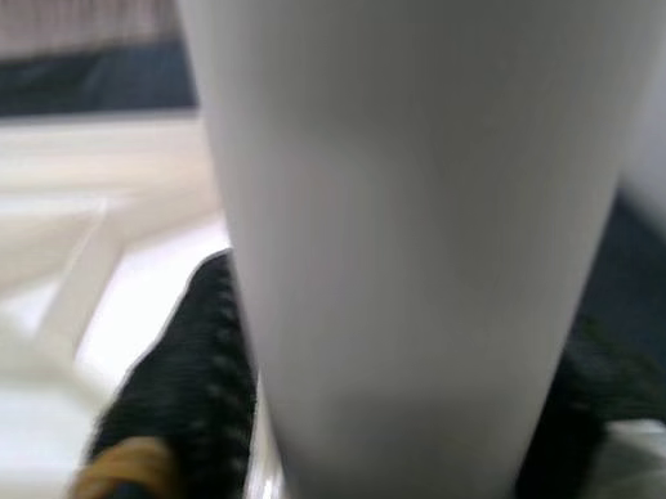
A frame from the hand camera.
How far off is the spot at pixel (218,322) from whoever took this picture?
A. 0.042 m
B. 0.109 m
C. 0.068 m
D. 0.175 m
C.
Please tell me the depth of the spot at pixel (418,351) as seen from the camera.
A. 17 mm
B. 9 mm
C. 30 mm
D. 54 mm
D.
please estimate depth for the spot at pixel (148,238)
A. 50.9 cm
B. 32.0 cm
B.
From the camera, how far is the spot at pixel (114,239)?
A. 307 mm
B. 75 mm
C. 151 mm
A.
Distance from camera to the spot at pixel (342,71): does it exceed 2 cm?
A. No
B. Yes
B.
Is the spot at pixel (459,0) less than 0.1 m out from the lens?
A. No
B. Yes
B.
